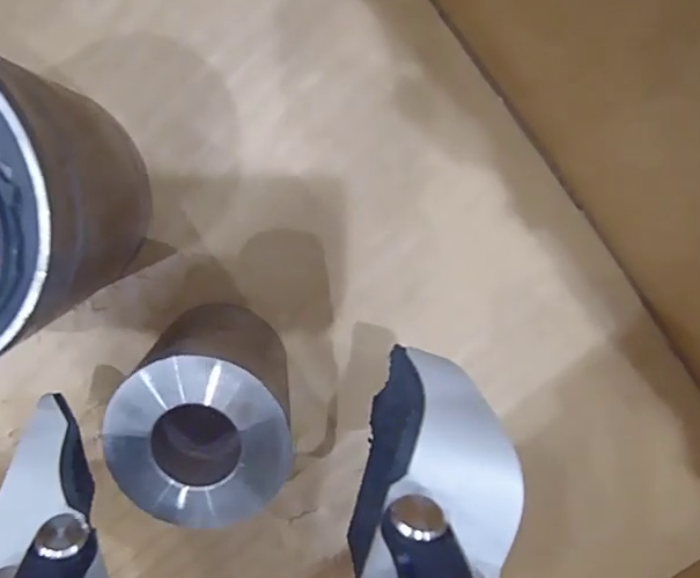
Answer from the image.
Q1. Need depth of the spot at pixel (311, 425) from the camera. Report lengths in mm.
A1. That's 154 millimetres.

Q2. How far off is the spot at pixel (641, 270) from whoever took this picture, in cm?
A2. The spot at pixel (641, 270) sits about 14.6 centimetres away.

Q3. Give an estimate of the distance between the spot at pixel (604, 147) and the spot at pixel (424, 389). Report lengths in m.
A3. Around 0.064 metres, point to point.

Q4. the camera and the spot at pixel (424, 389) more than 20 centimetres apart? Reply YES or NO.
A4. NO

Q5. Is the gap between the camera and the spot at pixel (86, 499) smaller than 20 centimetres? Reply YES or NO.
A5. YES

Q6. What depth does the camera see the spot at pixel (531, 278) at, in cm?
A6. 15.4 centimetres.

